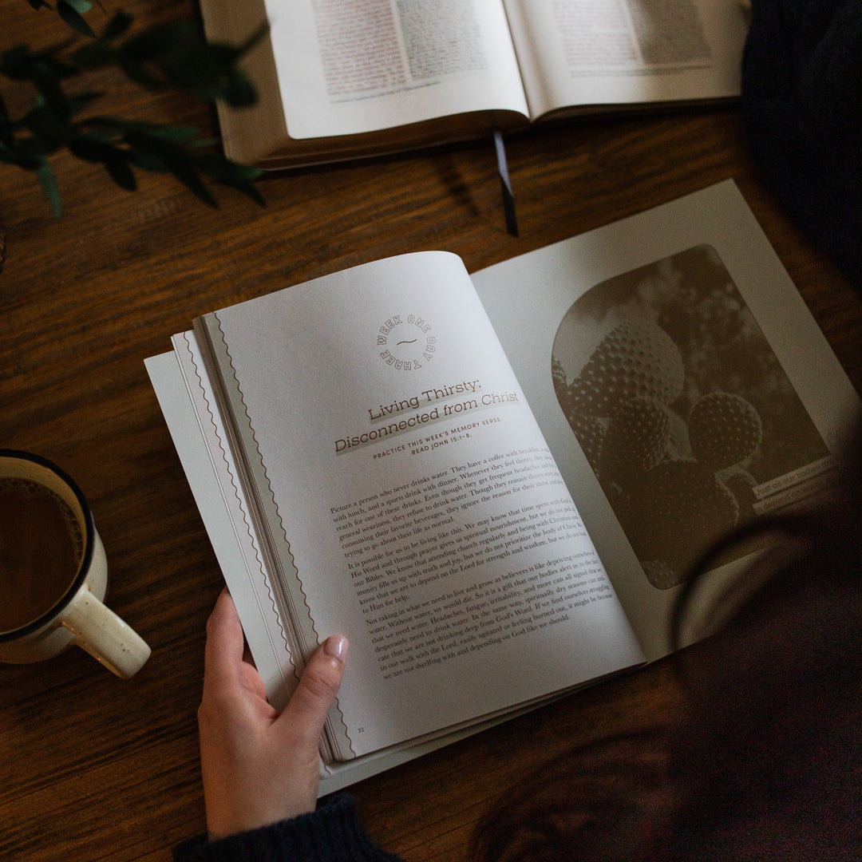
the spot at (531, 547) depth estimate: 44 centimetres.
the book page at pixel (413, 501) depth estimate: 44 centimetres.
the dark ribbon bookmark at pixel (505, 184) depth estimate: 52 centimetres.
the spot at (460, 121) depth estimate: 52 centimetres.
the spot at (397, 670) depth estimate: 43 centimetres.
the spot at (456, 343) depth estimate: 46 centimetres.
